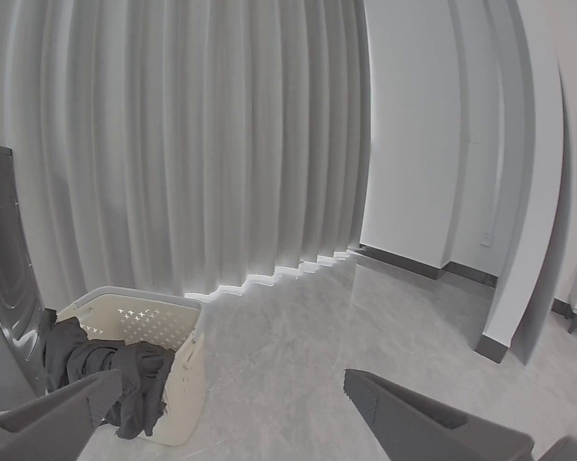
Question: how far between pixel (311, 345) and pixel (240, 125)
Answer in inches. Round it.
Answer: 42 inches

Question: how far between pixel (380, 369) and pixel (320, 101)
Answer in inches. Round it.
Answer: 60 inches

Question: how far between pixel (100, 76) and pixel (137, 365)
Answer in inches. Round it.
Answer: 43 inches

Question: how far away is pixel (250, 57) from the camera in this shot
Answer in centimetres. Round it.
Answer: 111 centimetres

